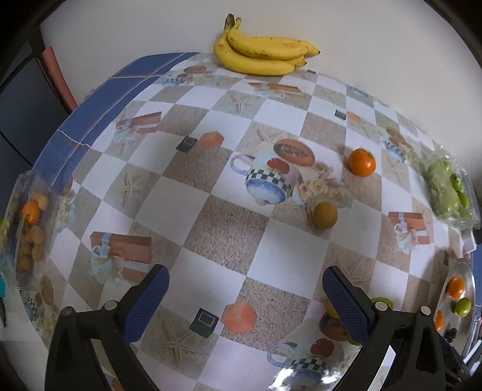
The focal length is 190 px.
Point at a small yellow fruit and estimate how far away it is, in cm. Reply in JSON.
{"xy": [323, 216], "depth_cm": 16.3}
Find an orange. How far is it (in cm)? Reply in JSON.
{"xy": [362, 164], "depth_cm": 18.2}
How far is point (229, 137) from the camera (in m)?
0.218
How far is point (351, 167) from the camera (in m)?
0.197
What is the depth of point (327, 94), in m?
0.270
